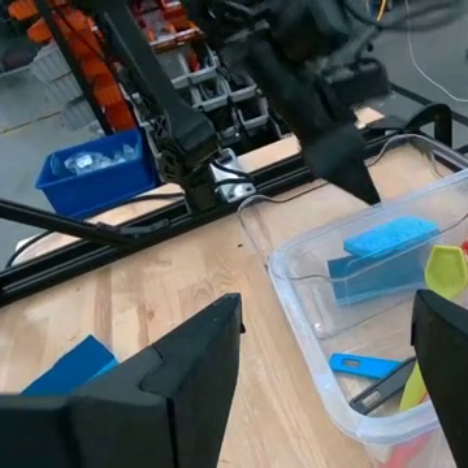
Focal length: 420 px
how far is the blue sponge located at <394, 235> away from the gripper tips
A) 73 inches B) 22 inches C) 40 inches D) 12 inches
D
